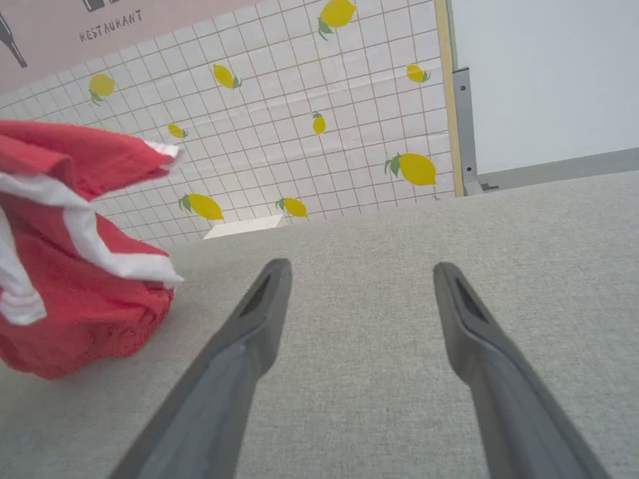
depth reading for pixel (523, 326): 20 cm
camera depth of pixel (380, 58): 72 cm
pixel (370, 345) vs pixel (277, 102) closest: Pixel (370, 345)
closest between pixel (432, 343) and pixel (304, 163): Pixel (432, 343)
